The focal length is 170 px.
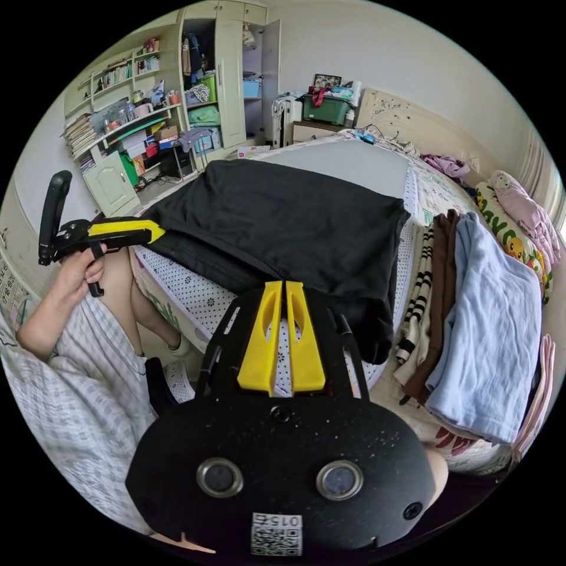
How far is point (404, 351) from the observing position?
0.18m

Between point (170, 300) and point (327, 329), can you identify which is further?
point (170, 300)

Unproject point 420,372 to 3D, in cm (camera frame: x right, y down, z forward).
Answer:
(18.2, 11.2, 15.4)

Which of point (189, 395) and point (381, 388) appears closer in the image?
point (381, 388)

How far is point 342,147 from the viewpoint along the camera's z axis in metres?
0.77

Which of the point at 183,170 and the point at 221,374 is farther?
the point at 183,170

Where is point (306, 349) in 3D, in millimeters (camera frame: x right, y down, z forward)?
(12, 29, 72)

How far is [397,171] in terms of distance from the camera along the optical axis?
0.61 m

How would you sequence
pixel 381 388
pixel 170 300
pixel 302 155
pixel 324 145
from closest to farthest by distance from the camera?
pixel 381 388 → pixel 170 300 → pixel 302 155 → pixel 324 145

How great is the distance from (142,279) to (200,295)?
24.4cm

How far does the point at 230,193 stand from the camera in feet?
1.06

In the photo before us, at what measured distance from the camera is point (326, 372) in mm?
62

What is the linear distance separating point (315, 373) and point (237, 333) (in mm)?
41

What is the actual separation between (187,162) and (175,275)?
7.961ft

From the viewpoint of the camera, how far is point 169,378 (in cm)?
37.6

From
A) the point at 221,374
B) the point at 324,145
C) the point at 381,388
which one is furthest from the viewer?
the point at 324,145

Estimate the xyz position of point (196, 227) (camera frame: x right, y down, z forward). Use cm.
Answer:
(-15.2, -10.6, 26.7)

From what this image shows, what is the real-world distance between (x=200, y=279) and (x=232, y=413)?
0.760ft

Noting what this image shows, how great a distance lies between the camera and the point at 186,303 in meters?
0.23

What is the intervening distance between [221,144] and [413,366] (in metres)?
3.24

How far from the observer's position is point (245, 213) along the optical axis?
0.29 m

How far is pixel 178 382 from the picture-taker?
1.211ft

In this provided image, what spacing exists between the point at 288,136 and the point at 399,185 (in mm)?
2158
